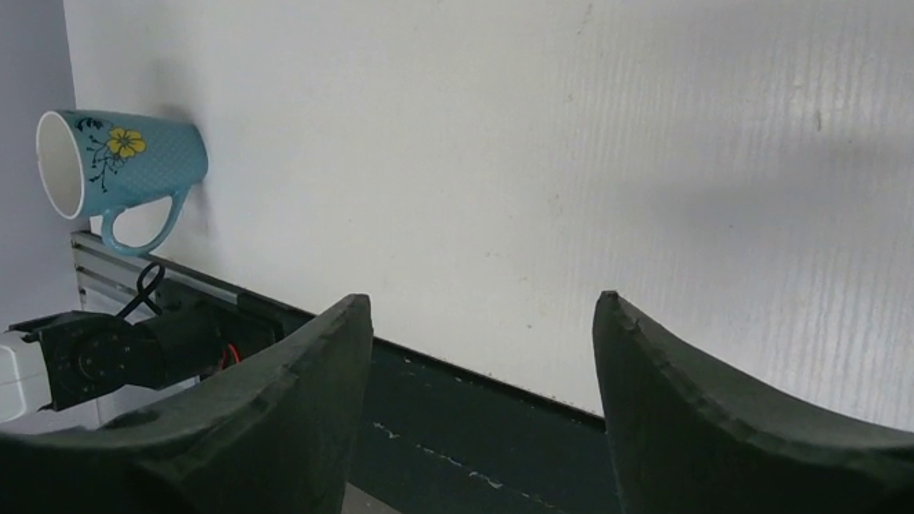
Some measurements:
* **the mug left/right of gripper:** left
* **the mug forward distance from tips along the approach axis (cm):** 24.3
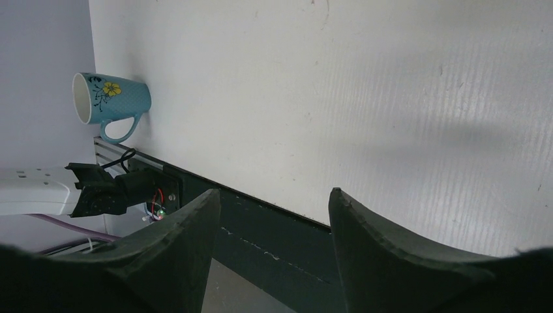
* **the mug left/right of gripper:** left
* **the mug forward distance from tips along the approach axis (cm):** 28.3
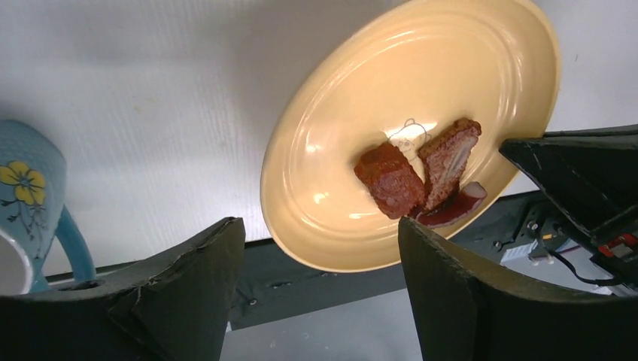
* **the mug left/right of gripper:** left
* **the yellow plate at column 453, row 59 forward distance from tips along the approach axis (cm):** 9.6
